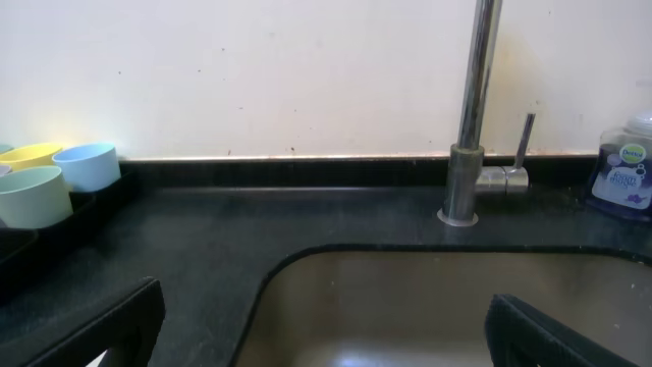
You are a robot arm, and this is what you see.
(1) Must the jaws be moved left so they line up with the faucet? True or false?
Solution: false
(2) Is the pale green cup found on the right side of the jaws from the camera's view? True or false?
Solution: false
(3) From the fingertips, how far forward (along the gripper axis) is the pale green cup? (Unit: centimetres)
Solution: ~25.4 cm
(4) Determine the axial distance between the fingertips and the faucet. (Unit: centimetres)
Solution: ~29.0 cm
